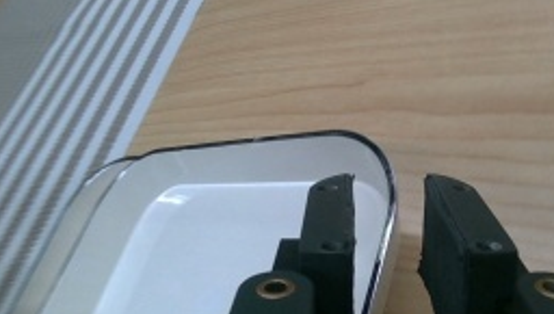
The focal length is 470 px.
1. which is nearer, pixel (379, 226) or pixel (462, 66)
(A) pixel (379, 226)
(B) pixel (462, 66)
A
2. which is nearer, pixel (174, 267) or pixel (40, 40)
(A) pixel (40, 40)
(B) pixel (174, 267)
B
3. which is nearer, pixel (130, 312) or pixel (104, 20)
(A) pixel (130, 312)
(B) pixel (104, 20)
A
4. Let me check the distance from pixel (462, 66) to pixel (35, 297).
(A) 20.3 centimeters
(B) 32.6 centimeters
A
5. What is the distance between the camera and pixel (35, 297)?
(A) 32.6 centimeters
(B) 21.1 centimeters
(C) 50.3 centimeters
B
